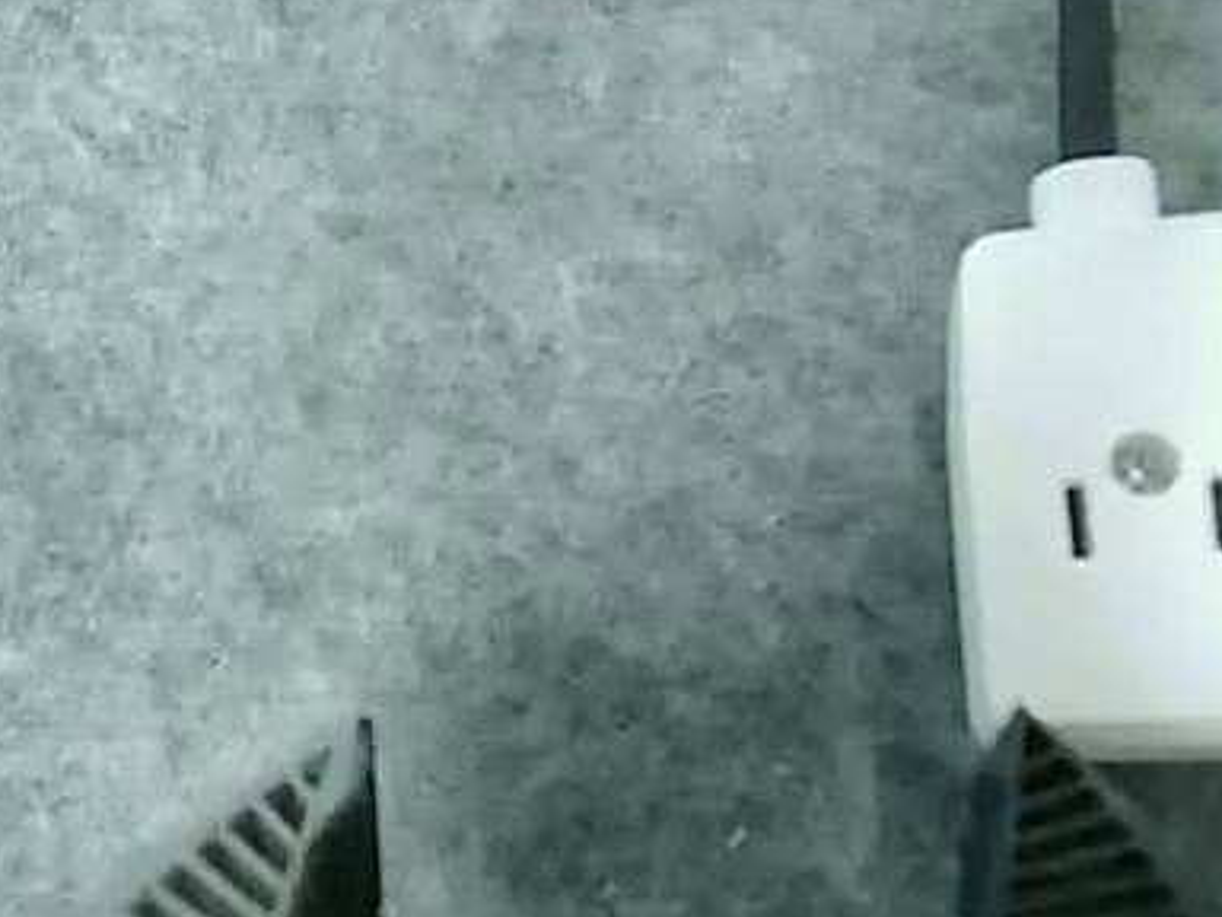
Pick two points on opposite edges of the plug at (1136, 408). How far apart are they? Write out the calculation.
Real size ~ 5.6 cm
Opposite edges: (1113, 156), (1169, 755)
Size in pixels = sqrt((1169 - 1113)**2 + (755 - 156)**2) = 602 px
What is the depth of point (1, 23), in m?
0.178
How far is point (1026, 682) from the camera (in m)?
0.120
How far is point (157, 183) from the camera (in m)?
0.168
